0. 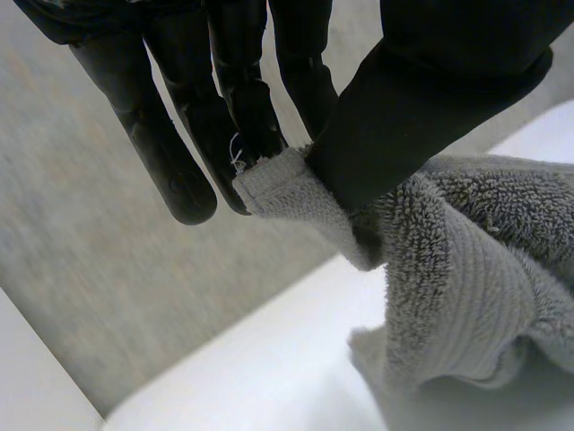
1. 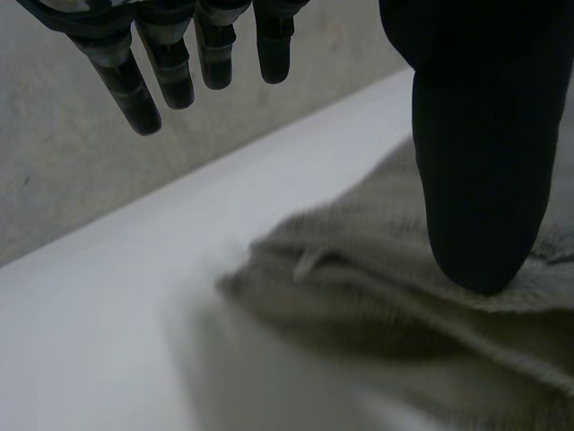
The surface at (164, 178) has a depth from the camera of 25 in.
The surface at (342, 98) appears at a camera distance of 31 in.
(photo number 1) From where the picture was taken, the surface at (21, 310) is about 14 in away.
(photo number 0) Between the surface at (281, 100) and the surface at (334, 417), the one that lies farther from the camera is the surface at (281, 100).
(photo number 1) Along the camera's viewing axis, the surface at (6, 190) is 21 in out.
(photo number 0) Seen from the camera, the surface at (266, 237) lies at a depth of 28 in.
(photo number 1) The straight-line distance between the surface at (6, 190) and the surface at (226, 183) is 13 in.
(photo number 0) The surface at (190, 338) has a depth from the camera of 27 in.
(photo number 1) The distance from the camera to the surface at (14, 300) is 15 in.
